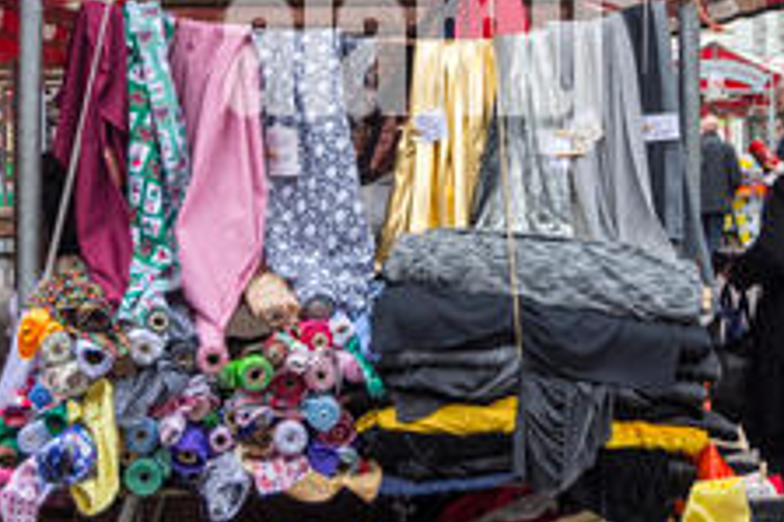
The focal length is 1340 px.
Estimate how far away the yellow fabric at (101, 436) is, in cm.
381.1
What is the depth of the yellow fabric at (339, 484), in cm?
389.3
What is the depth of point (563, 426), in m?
3.807
